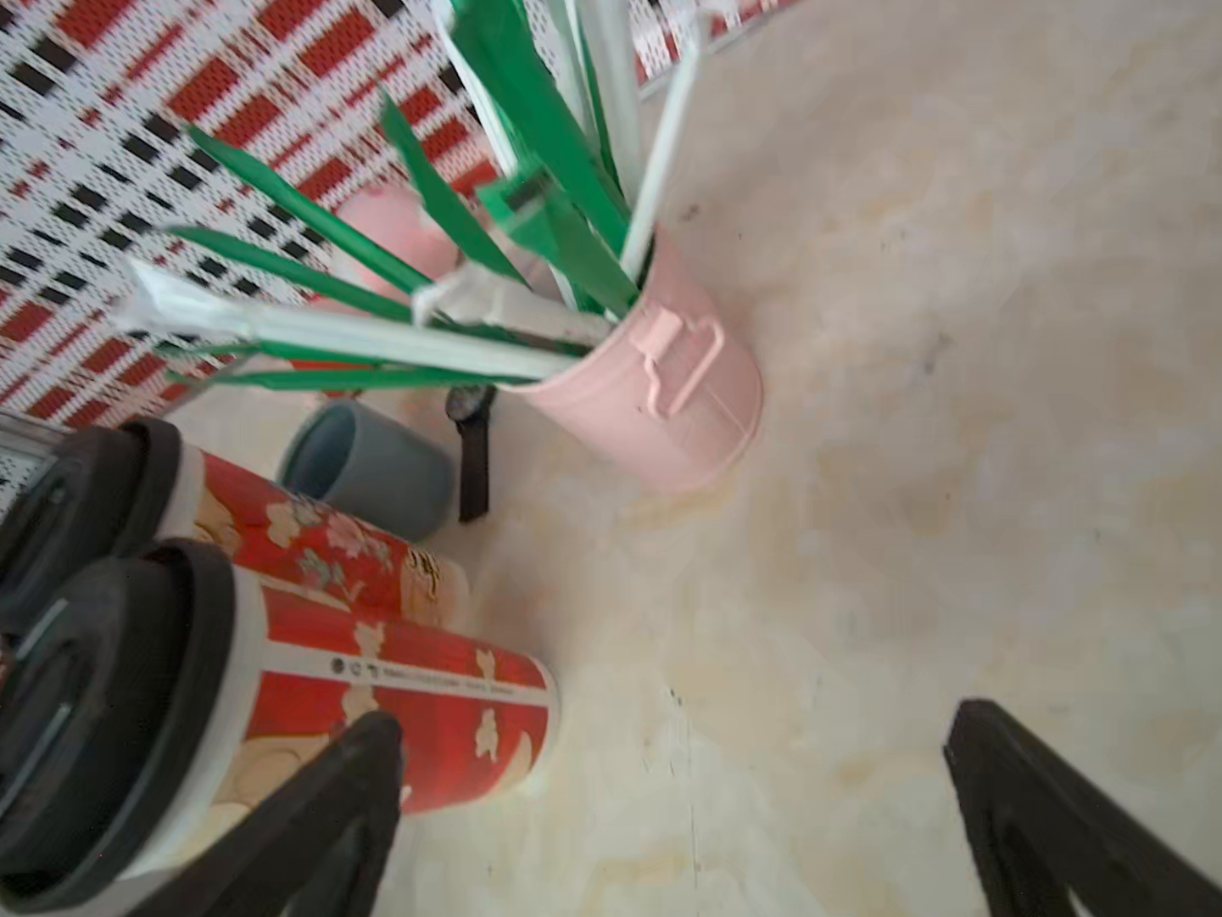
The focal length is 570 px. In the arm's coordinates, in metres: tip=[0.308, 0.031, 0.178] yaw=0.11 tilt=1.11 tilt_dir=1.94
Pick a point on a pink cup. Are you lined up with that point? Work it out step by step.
Pink cup: at (659, 399)
Going straight down, the gripper lands at: (874, 804)
Offset right in the picture ≈ -0.043 m
Offset up in the picture ≈ 0.129 m
Picture right, in the arm's axes = (cos(yaw), sin(yaw)) = (cos(0.11), sin(0.11)) = (0.994, 0.110)
Picture up, in the arm's axes = (-sin(yaw), cos(yaw)) = (-0.110, 0.994)
Move = offset right · picture right + offset up · picture up = -0.043 · (0.994, 0.110) + 0.129 · (-0.110, 0.994) = (-0.057, 0.123) m
Goal = tip + move = (0.308, 0.031) + (-0.057, 0.123) = (0.251, 0.154) m
Length of the move = √((-0.057)² + 0.123²) = 0.136 m
Lined up (within 0.02 m)? 0.136 ≥ 0.02, so no
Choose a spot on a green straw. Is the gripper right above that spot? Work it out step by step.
Green straw: at (376, 261)
Going straight down, the gripper lands at: (874, 804)
Offset right in the picture ≈ -0.122 m
Offset up in the picture ≈ 0.161 m
Picture right, in the arm's axes = (cos(yaw), sin(yaw)) = (cos(0.11), sin(0.11)) = (0.994, 0.110)
Picture up, in the arm's axes = (-sin(yaw), cos(yaw)) = (-0.110, 0.994)
Move = offset right · picture right + offset up · picture up = -0.122 · (0.994, 0.110) + 0.161 · (-0.110, 0.994) = (-0.139, 0.147) m
Goal = tip + move = (0.308, 0.031) + (-0.139, 0.147) = (0.169, 0.178) m
Length of the move = √((-0.139)² + 0.147²) = 0.202 m
Lined up (within 0.02 m)? 0.202 ≥ 0.02, so no
